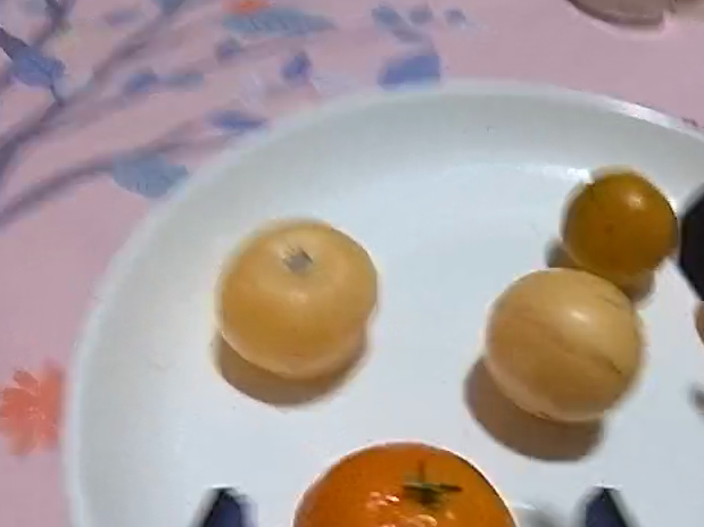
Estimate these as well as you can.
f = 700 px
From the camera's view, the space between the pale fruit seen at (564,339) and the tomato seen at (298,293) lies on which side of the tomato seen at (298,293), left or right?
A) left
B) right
B
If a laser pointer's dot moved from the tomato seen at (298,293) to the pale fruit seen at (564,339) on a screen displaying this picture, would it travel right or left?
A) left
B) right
B
